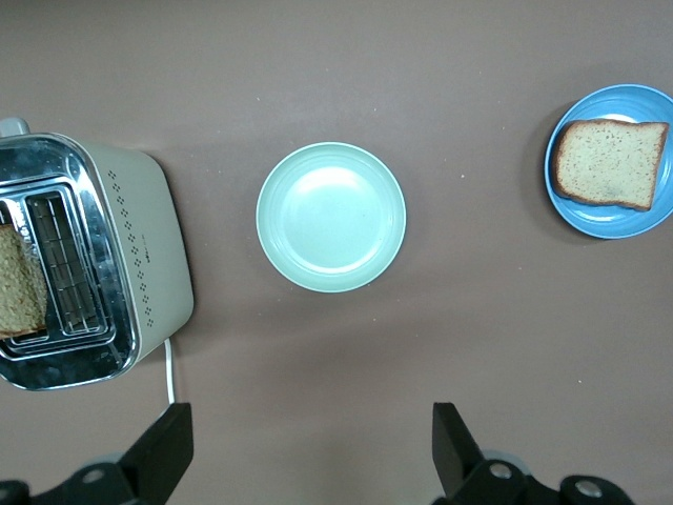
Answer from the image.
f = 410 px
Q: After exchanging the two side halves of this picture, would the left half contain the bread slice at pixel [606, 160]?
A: Yes
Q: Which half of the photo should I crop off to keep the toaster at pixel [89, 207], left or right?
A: Right
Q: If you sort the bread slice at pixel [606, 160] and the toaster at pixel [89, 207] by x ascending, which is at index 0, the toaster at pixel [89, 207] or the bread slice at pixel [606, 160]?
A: The toaster
